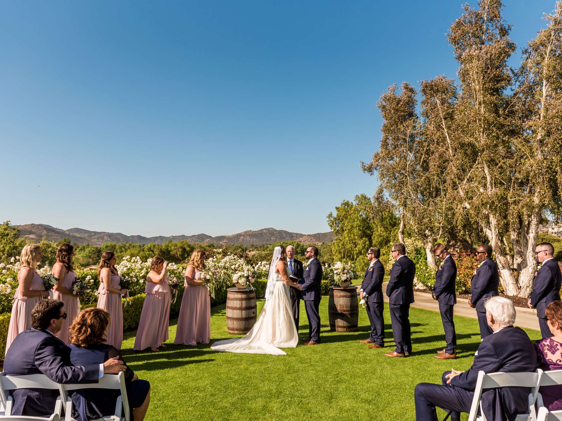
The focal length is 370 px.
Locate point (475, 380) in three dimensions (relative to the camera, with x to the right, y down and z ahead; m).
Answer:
(1.69, 1.48, 3.13)

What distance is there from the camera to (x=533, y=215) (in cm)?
1365

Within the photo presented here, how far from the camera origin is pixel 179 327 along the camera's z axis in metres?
8.14

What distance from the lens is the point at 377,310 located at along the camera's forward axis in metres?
7.47

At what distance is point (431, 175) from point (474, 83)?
508 centimetres

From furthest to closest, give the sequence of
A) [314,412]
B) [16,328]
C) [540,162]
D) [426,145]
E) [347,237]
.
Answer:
[347,237]
[426,145]
[540,162]
[16,328]
[314,412]

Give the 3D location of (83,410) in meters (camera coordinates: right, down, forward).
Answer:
(-1.64, 1.67, 3.11)

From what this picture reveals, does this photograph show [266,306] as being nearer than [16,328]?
No

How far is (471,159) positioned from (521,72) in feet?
14.0

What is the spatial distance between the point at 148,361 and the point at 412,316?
8050 mm

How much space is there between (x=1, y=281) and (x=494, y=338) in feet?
30.7

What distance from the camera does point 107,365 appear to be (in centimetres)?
307

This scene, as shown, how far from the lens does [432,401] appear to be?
3443mm

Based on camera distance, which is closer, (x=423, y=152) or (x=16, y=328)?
(x=16, y=328)

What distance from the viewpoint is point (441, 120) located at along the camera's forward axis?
18412 millimetres

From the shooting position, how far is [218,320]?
11166 mm

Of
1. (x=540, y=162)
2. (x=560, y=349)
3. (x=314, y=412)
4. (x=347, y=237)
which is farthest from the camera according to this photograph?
(x=347, y=237)

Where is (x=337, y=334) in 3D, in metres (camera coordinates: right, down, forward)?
(1.38, 3.02, 8.83)

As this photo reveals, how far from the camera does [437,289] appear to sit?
6933 mm

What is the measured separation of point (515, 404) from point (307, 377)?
3393 mm

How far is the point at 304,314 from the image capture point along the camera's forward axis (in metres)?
12.1

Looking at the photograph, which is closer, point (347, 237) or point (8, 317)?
point (8, 317)

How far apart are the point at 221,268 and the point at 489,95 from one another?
13252mm
